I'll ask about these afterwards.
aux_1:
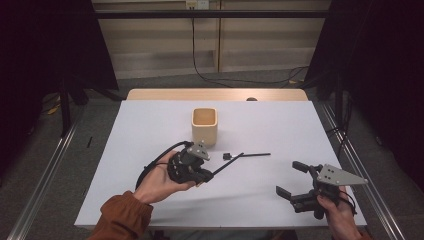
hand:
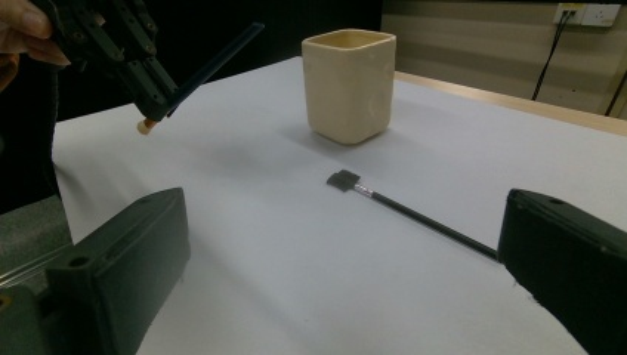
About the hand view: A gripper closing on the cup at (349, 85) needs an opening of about 0.10m.
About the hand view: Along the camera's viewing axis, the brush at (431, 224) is 0.26m out.
